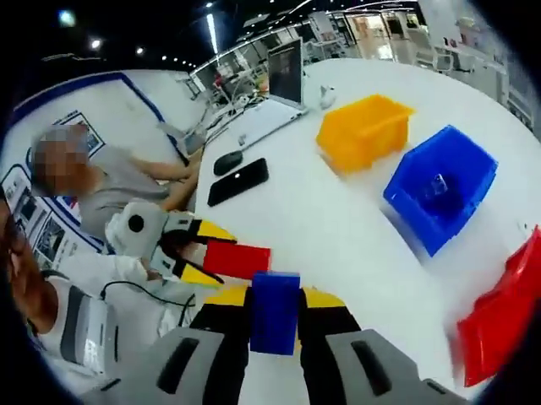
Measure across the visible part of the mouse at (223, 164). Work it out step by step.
Physical size: about 10.0 cm
Edge pixels: (213, 172), (242, 152)
Size in the image = sqrt((242 - 213)^2 + (172 - 152)^2) = 35 px
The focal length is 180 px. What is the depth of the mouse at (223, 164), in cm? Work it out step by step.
Depth = focal length * physical size / size in the image = 180 * 10.0 / 35 = 51.4 cm
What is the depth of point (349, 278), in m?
0.198
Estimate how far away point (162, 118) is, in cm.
278.9
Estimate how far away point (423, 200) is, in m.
0.193
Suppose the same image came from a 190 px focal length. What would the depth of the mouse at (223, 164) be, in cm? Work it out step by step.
Depth = focal length * physical size / size in the image = 190 * 10.0 / 35 = 54.3 cm
